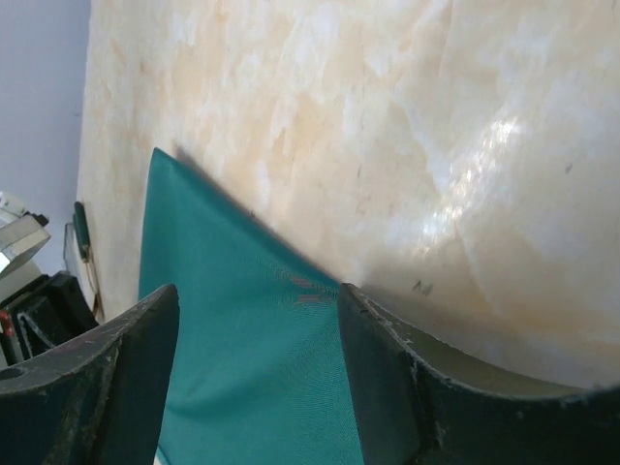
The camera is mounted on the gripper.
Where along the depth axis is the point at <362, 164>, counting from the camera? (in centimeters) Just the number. 14.6
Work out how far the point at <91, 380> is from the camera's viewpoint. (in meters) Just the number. 0.070
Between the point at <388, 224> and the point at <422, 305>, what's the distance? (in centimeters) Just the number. 2.8
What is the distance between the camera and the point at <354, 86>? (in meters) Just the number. 0.148
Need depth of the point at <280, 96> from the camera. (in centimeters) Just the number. 18.3
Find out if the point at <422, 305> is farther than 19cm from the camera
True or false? false
